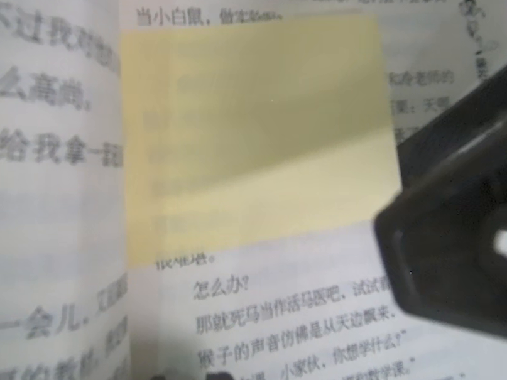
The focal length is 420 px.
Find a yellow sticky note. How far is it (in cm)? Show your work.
Location: (259, 144)
Opposite edges: (247, 25), (265, 239)
Span in the image = √((265 − 247)² + (239 − 25)²) = 215 px
Actual span ≈ 5.1 cm
Distance = focal length × actual span / span in the image = 420 × 5.1 / 215 = 10.0 cm
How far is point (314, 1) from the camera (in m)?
0.112
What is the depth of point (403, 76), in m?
0.121
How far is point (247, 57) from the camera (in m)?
0.106
